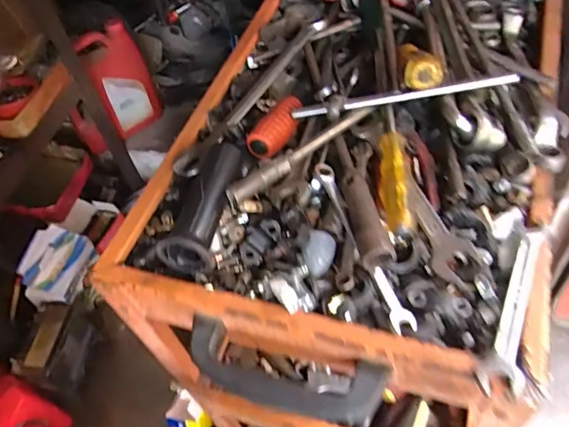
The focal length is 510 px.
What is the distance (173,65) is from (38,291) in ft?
2.970

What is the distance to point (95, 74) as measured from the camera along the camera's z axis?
1.373 m

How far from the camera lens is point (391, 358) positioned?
36.5 centimetres

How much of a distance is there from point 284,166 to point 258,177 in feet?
0.084

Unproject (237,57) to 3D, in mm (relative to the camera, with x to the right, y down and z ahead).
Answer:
(-55, -182, 599)

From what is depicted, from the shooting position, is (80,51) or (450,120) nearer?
(450,120)

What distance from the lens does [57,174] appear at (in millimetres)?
1535

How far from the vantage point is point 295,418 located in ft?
2.111

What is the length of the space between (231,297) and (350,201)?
122 millimetres

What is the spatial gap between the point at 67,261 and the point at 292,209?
2.989 feet

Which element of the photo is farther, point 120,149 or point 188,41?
point 188,41

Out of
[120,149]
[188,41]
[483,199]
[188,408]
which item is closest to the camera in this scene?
[483,199]

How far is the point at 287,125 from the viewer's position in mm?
482

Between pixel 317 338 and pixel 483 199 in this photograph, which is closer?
pixel 317 338

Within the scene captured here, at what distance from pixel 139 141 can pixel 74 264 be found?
49.7cm

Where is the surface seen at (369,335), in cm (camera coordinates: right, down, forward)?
(6.1, 8.8, 37.1)

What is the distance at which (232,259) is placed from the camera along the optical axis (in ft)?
1.478

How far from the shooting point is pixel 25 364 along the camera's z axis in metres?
1.044

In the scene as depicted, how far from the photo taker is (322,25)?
590mm

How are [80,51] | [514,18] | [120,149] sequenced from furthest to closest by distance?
1. [120,149]
2. [80,51]
3. [514,18]

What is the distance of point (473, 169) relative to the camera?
44.7 centimetres

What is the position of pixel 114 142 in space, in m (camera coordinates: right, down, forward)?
(-0.505, -0.212, 1.519)

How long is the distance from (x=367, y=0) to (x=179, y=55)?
1.473 metres
